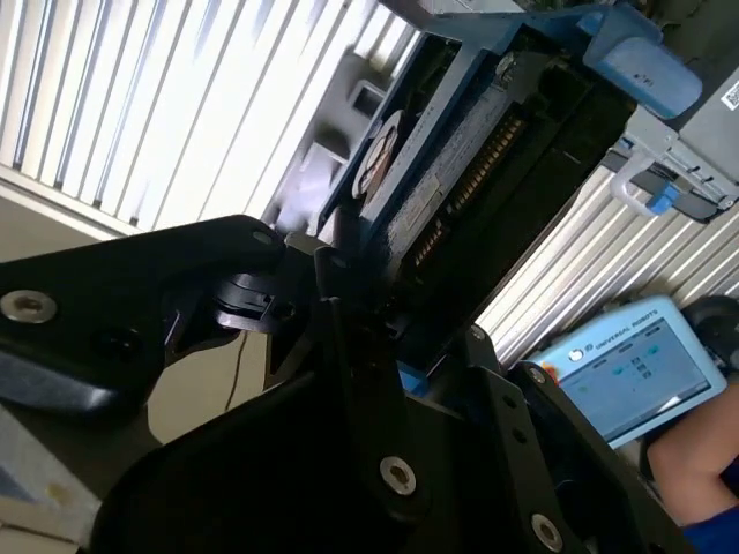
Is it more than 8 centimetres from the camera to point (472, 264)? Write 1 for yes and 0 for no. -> 1
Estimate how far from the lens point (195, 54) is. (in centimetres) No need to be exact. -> 42 centimetres.
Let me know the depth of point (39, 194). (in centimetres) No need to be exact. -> 49 centimetres.
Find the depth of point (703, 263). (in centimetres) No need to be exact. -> 54 centimetres.
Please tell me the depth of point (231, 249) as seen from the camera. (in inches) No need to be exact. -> 4 inches.
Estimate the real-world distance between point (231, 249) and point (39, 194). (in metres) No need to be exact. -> 0.51 metres.
